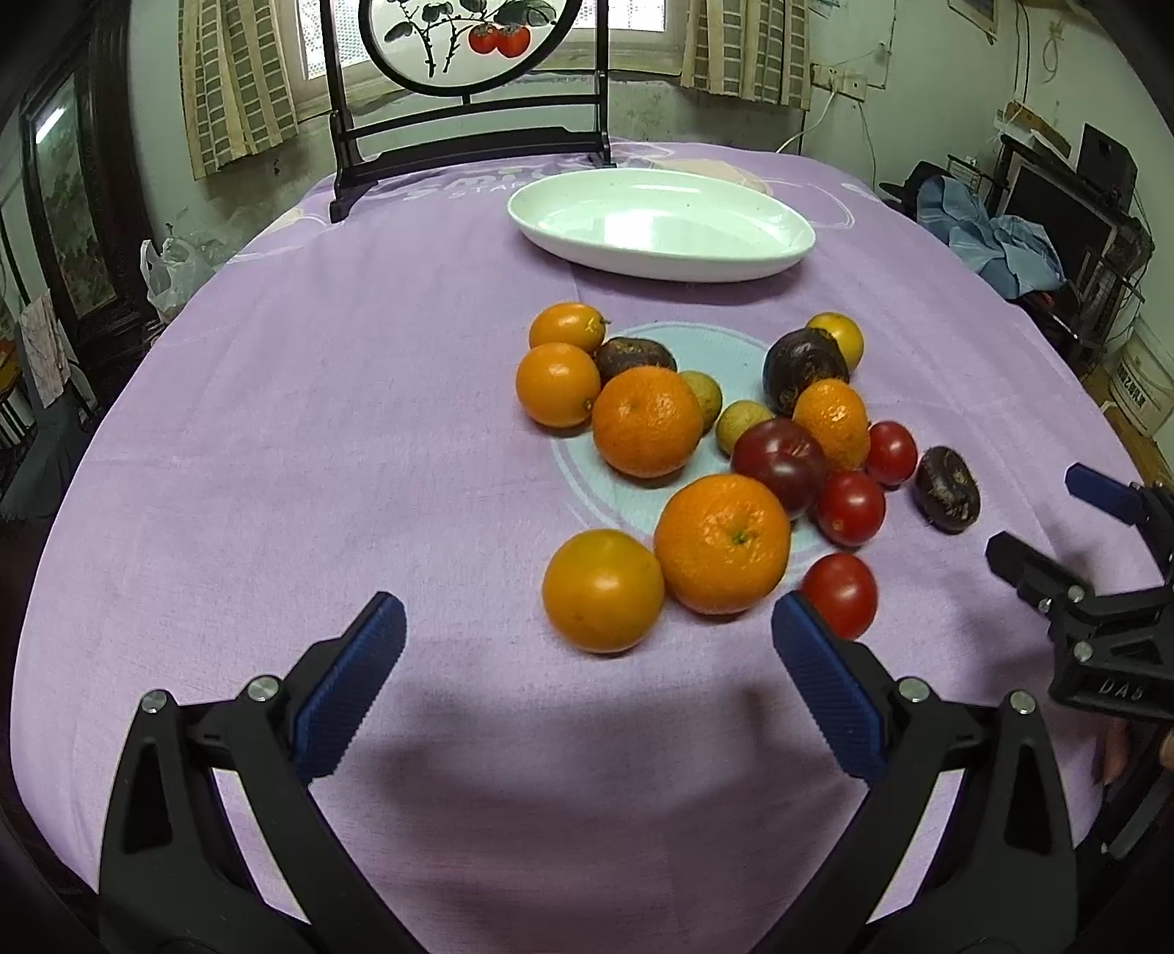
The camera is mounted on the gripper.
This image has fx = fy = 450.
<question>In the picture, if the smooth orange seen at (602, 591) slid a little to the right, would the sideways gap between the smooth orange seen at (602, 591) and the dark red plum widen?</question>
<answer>no</answer>
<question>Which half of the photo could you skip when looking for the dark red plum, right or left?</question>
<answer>left</answer>
